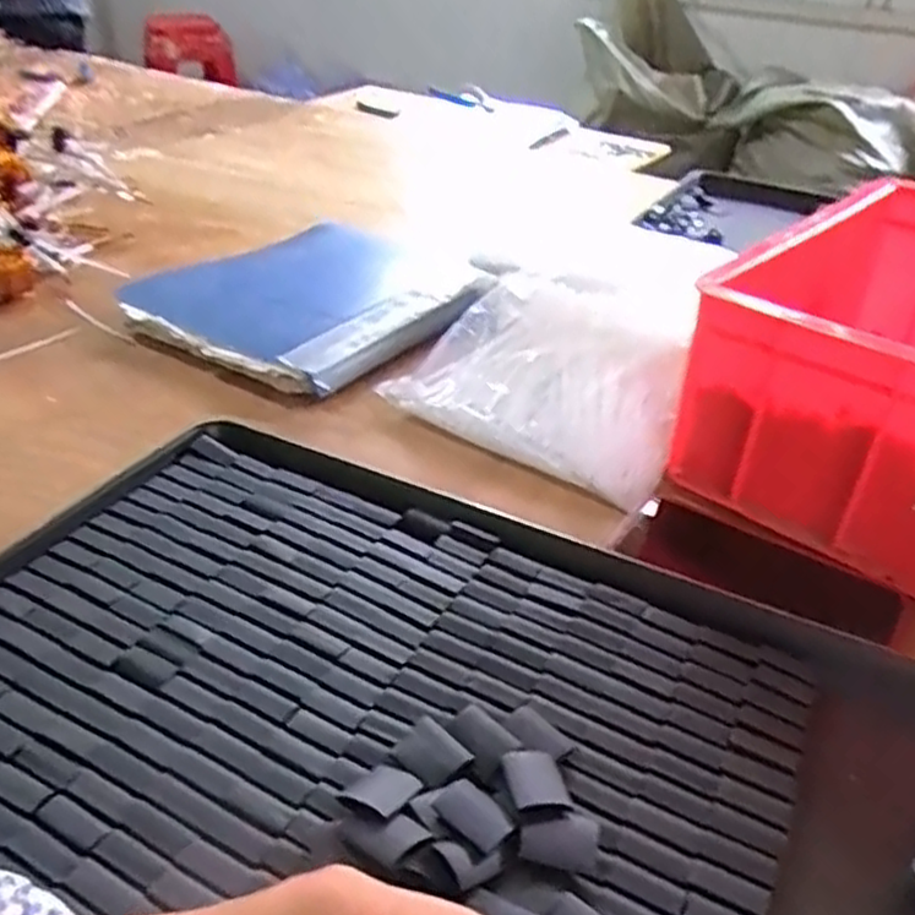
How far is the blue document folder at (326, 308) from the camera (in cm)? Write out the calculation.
Endpoints: (117, 296), (493, 278)
Physical size ≈ 35.4 cm
Apparent size = √((493 - 117)² + (296 - 278)²) = 376 px
Focal length ≈ 850 px
Distance from the camera = focal length · physical size / apparent size = 850 · 35.4 / 376 = 80.0 cm
